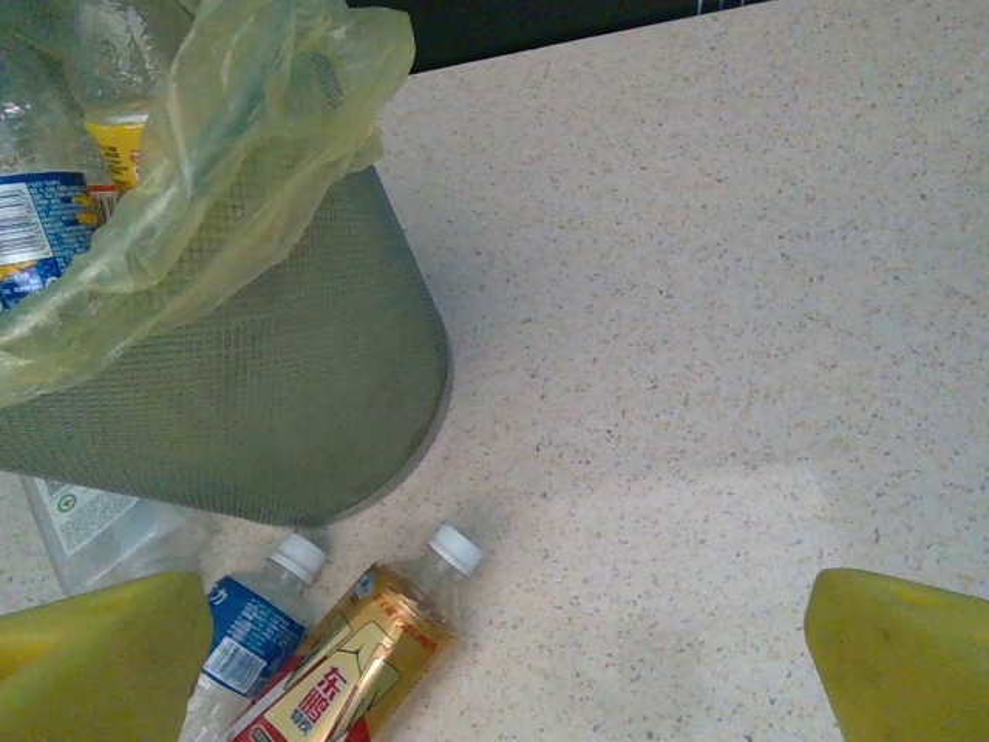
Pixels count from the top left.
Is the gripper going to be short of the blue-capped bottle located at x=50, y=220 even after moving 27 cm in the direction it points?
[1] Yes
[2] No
[2]
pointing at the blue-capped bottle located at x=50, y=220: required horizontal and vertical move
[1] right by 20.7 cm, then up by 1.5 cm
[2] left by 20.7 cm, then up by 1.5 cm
[2]
